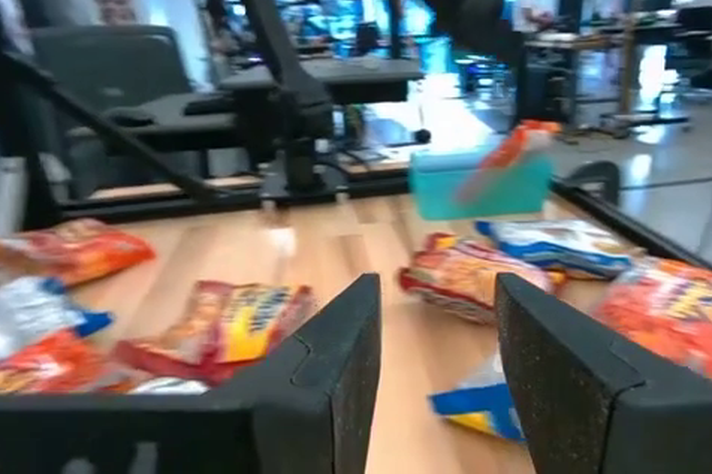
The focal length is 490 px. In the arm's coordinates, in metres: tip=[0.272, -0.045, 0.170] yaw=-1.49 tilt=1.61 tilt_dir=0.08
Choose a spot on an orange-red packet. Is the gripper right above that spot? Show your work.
Orange-red packet: pixel (452, 271)
Where the gripper would land: below the image
Error right in the image ~ 0.032 m
Error up in the image ~ 0.272 m
Image right, in the arm's axes = (cos(yaw), sin(yaw)) = (cos(-1.49), sin(-1.49)) = (0.081, -0.997)
Image up, in the arm's axes = (-sin(yaw), cos(yaw)) = (0.997, 0.081)
Move = error right * image right + error up * image up = 0.032 * (0.081, -0.997) + 0.272 * (0.997, 0.081) = (0.274, -0.010) m
Target = tip + move = (0.272, -0.045) + (0.274, -0.010) = (0.546, -0.055) m
Length of the move = sqrt(0.274**2 + (-0.010)**2) = 0.274 m
Lined up (within 0.02 m)? 0.274 >= 0.02, so no
